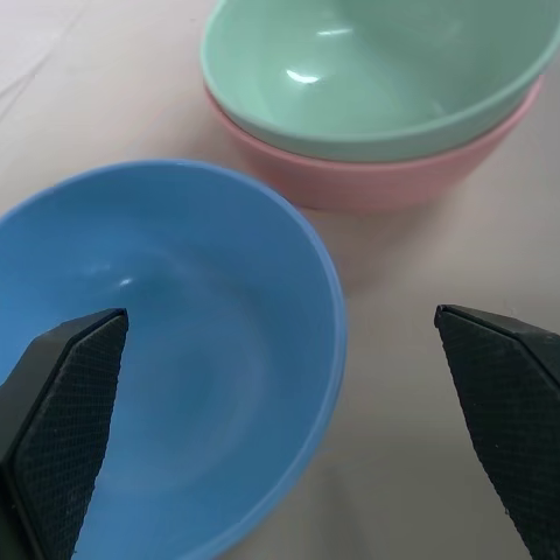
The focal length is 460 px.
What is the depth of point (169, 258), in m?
0.187
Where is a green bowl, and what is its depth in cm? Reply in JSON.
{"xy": [345, 81], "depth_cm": 22.1}
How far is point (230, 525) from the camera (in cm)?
10.3
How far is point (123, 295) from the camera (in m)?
0.188
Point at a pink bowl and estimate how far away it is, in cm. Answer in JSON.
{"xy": [314, 183], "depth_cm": 16.4}
